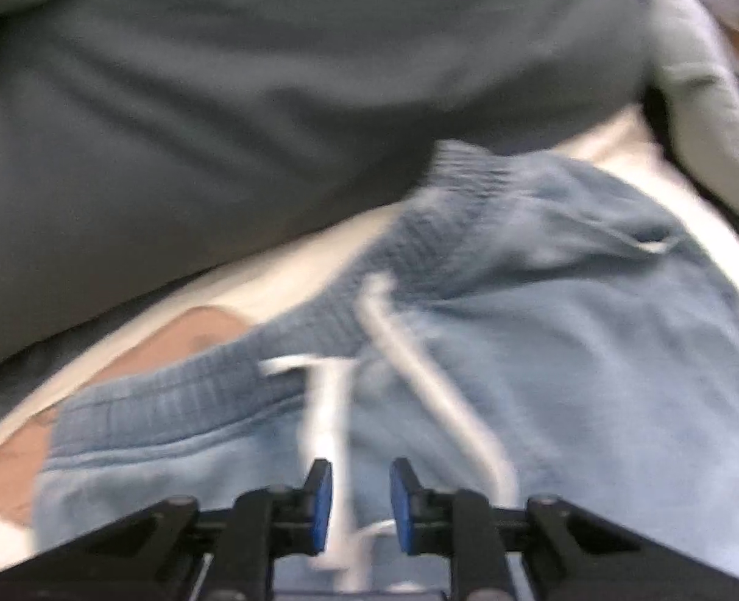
When you look at this photo, can you tell me which of the two, the cream bedsheet at column 265, row 287 or the white drawstring at column 329, row 421, is positioned farther away from the camera that took it?
=> The cream bedsheet
Estimate how far from the lens the large grey-green garment at column 180, row 116 is.
=> ~19.6 cm
Depth-wise, the surface at column 381, row 571 or the surface at column 176, row 199: which comes first?
=> The surface at column 381, row 571
Say the depth of the surface at column 435, row 327.
=> ~23.1 cm
From the camera's viewpoint, is the surface at column 319, row 237 closer in than the surface at column 369, row 6? Yes or no?
=> No
Seen from the camera, which is farther off, the surface at column 650, row 279 or the surface at column 130, row 163?
=> The surface at column 650, row 279
Estimate the distance that separates the cream bedsheet at column 265, row 287 and the white drawstring at column 329, row 421.
=> ~11.9 cm
For the log: distance between the surface at column 435, row 327 and the large grey-green garment at column 180, row 116?
=> ~17.0 cm
